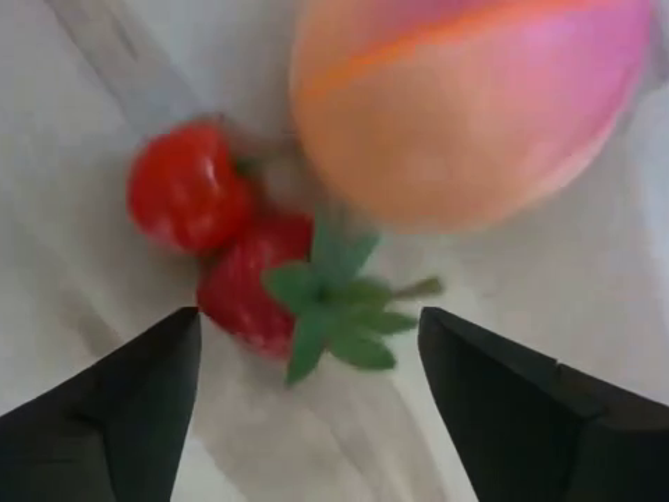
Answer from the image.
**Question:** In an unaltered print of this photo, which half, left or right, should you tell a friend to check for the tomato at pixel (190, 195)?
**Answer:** left

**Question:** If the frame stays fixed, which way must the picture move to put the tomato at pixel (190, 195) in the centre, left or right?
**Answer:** right

